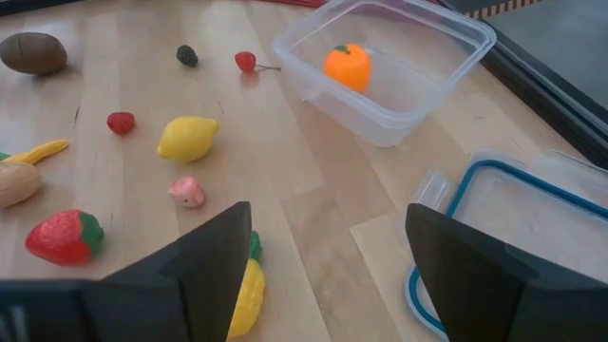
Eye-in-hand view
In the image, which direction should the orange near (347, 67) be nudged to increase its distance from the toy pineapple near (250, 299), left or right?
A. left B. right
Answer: B.
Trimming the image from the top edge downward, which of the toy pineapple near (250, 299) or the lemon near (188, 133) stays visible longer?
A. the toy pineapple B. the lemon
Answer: A.
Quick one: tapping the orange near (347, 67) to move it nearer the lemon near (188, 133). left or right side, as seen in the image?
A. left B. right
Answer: B.
